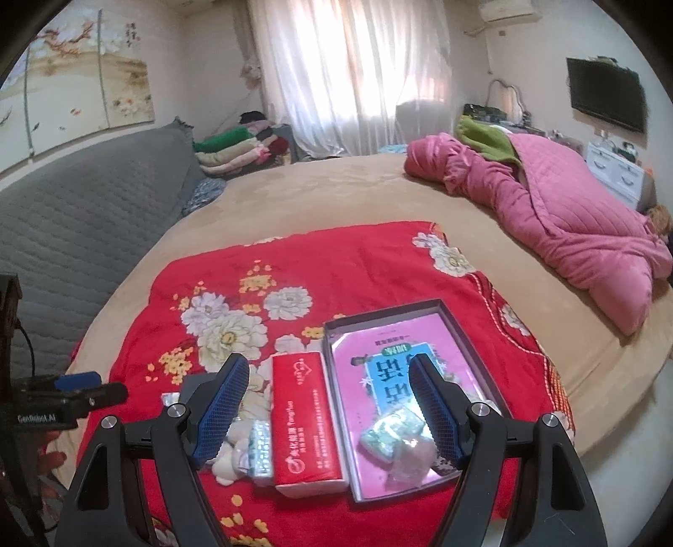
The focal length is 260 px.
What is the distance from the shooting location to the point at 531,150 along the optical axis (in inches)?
26.99

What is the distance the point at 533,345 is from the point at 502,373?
9.3cm

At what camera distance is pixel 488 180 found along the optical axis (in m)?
0.73

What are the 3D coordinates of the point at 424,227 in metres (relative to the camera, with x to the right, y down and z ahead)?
(0.274, -0.178, 0.720)

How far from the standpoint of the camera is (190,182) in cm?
141.9

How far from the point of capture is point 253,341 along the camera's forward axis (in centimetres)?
47.7

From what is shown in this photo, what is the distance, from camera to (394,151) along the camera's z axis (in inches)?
75.42

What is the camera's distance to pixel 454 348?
1.303 feet

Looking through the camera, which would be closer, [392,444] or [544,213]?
[392,444]

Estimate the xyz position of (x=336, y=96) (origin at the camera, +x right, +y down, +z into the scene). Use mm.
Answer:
(49, -1953, 2141)

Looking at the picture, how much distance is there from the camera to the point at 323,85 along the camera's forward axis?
80.88 inches

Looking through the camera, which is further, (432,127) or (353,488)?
(432,127)

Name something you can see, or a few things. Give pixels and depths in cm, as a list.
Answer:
- shallow dark-rimmed box [399, 335]: 43.9 cm

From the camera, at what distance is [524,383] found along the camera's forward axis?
30.8 centimetres

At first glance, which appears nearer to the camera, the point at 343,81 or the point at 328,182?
the point at 328,182

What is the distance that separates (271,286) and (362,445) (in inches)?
16.72

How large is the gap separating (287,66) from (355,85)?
0.73 m

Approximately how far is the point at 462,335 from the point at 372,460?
0.802 feet
